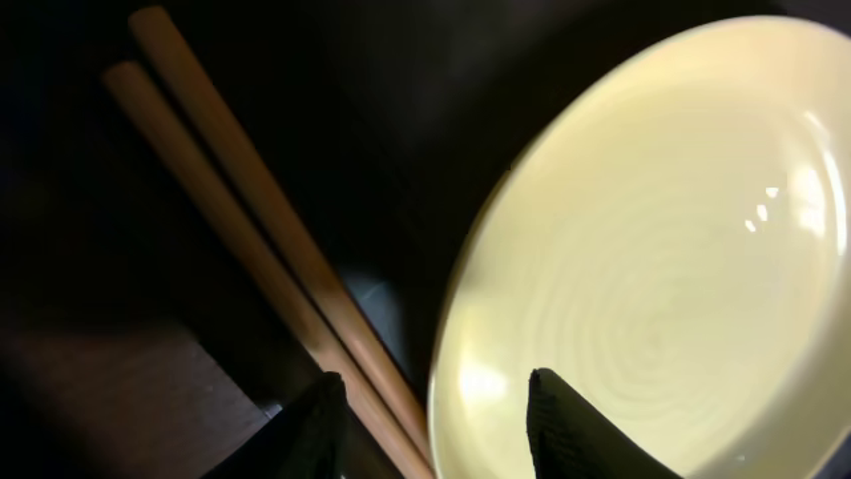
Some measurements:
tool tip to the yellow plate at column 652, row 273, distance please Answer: 9.3 cm
